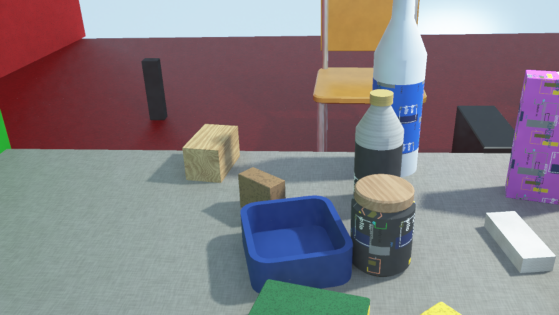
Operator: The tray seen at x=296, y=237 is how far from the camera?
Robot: 66.6 centimeters.
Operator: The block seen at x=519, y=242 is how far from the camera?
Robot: 61.1 centimeters.
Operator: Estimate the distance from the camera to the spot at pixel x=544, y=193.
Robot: 72.2 centimeters.
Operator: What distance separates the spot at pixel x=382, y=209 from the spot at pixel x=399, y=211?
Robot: 2.1 centimeters.
